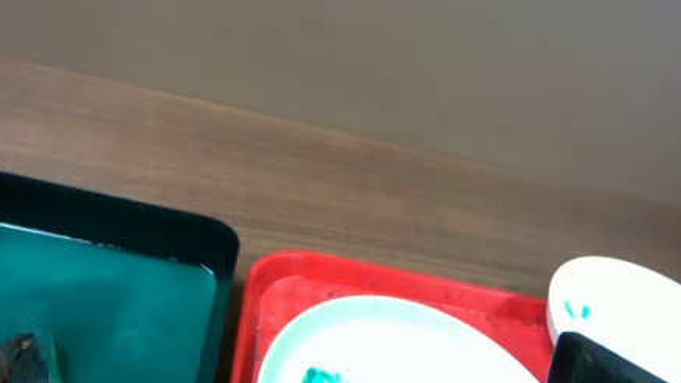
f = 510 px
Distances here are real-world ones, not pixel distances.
distance the spot at <495, 315> to the spot at <397, 303> - 9.8 centimetres
the spot at <148, 70> camera depth - 56.8 centimetres
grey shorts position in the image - no grey shorts visible
red tray pixel - <245, 354>
